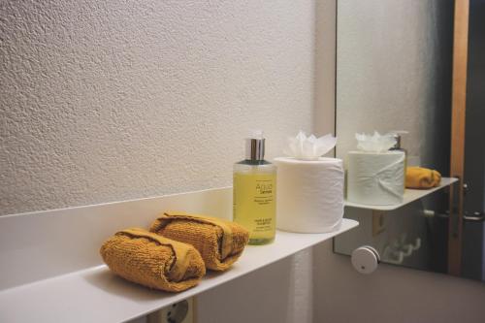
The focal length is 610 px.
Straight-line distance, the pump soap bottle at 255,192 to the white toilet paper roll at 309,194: 3.8 inches.
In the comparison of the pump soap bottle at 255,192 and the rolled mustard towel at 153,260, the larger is the pump soap bottle.
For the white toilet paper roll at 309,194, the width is 4.3 inches.
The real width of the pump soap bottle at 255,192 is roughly 2.4 inches.
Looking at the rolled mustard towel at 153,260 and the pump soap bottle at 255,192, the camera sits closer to the rolled mustard towel.
